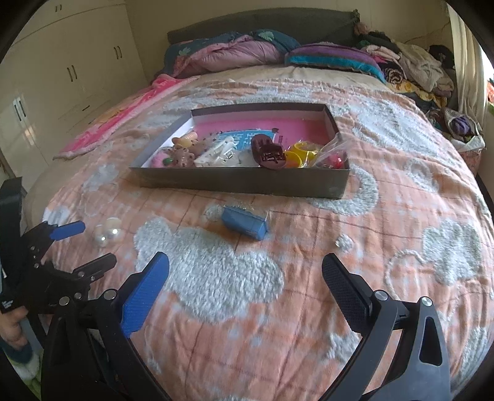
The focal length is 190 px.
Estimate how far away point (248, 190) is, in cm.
22.6
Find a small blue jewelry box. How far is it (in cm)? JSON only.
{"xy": [245, 222], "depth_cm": 17.6}
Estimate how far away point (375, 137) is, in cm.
27.6
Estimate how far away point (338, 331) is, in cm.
11.3
